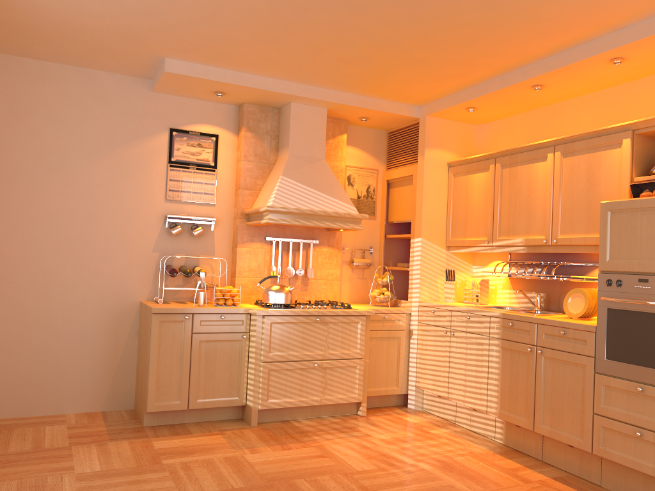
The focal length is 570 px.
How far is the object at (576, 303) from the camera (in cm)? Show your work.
Endpoints: (576, 288), (576, 318)
Actual span ≈ 20.3 cm
Span in pixels = 318 − 288 = 30 px
Depth = focal length × actual span ÷ span in pixels = 570 × 20.3 ÷ 30 = 385.7 cm
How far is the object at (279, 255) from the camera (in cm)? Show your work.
Endpoints: (279, 240), (279, 275)
Actual span ≈ 30.3 cm
Span in pixels = 275 − 240 = 35 px
Depth = focal length × actual span ÷ span in pixels = 570 × 30.3 ÷ 35 = 493.5 cm
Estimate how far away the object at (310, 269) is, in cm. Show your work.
Endpoints: (310, 242), (310, 278)
Actual span ≈ 32.7 cm
Span in pixels = 278 − 242 = 36 px
Depth = focal length × actual span ÷ span in pixels = 570 × 32.7 ÷ 36 = 517.8 cm
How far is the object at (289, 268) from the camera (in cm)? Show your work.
Endpoints: (289, 241), (292, 276)
Actual span ≈ 31.4 cm
Span in pixels = √((292 − 289)² + (276 − 241)²) = 35 px
Depth = focal length × actual span ÷ span in pixels = 570 × 31.4 ÷ 35 = 511.4 cm
